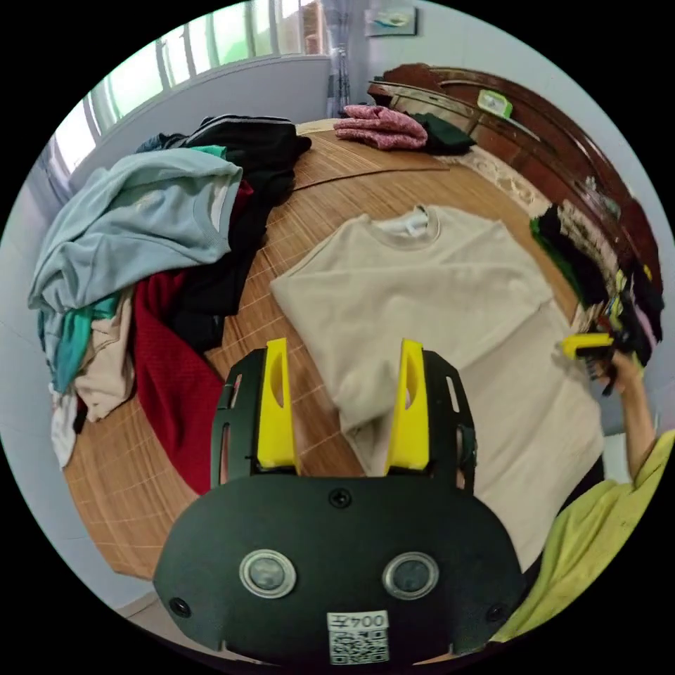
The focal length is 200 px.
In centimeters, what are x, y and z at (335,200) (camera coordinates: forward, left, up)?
(51.1, 1.1, 43.1)

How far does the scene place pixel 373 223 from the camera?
0.46 metres

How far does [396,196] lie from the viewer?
52.8cm

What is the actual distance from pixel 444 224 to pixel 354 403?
1.788 feet

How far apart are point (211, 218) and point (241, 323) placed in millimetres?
243

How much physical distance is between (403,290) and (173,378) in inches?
18.12

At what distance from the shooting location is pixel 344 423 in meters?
0.30

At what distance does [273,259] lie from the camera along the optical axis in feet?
1.42

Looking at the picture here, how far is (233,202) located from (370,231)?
0.32m

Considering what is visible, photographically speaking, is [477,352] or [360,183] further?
[360,183]

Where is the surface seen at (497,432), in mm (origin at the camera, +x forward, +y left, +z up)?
(293, -312, -176)

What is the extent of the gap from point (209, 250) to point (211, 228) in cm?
4.8

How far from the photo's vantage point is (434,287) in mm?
369

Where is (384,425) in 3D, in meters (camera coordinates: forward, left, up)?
(0.303, -0.073, -0.134)

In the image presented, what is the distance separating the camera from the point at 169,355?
27.7 cm

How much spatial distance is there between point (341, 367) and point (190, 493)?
395 mm

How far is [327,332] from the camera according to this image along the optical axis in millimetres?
339

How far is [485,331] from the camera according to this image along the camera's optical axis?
346 mm

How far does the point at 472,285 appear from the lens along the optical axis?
37.1 cm

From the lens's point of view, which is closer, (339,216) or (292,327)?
(292,327)
